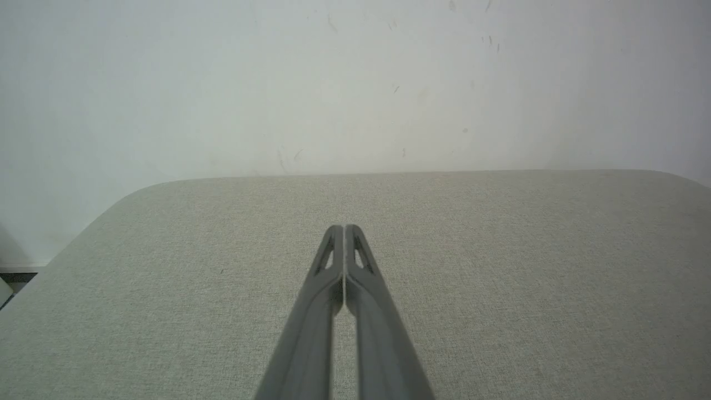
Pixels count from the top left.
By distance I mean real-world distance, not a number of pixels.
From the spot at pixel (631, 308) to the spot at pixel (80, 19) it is 85.2 cm.
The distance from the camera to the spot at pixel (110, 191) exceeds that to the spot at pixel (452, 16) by 16.2 cm.
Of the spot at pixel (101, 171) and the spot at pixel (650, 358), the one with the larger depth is the spot at pixel (101, 171).
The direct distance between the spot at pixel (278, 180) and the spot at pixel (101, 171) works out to 45.3 cm.
